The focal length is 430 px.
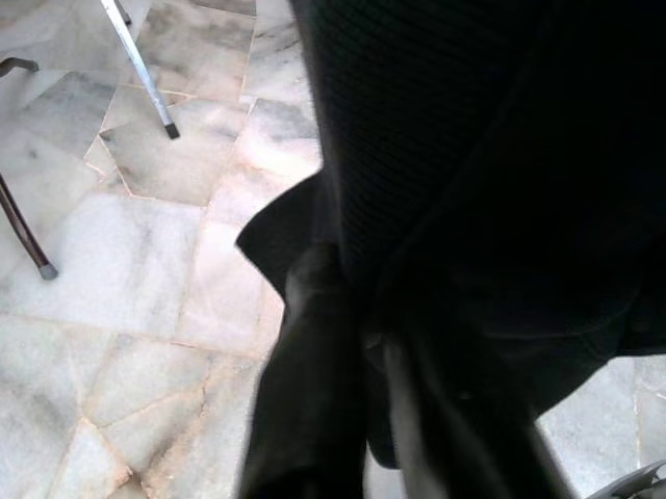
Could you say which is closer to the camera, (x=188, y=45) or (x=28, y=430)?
(x=28, y=430)

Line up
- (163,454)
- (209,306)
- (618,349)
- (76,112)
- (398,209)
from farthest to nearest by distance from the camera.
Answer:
(76,112) → (209,306) → (163,454) → (618,349) → (398,209)

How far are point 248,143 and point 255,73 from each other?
0.742 feet

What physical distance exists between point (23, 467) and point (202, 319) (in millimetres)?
338

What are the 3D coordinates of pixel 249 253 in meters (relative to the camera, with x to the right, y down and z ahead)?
(-0.029, 0.002, 0.135)

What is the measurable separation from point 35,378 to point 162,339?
8.25 inches

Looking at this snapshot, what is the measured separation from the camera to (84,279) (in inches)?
31.08

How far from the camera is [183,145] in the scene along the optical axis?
940 mm

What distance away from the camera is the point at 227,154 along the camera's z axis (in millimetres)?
932

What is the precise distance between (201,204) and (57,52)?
606 mm

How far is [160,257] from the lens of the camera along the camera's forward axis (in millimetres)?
817

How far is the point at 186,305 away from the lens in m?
0.778

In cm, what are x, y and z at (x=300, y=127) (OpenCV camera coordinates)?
(-9.0, -27.8, 97.2)

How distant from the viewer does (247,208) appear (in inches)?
34.33

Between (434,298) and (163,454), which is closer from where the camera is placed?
(434,298)

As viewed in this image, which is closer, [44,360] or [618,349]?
[618,349]

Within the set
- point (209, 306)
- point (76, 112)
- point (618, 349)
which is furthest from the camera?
point (76, 112)

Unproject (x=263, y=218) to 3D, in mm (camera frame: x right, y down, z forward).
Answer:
(-24, -9, 133)

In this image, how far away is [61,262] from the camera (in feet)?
2.631

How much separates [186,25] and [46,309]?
805mm

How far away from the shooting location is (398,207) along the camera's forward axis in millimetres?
61

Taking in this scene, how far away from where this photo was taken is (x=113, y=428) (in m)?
0.683

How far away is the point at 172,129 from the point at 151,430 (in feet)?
2.034
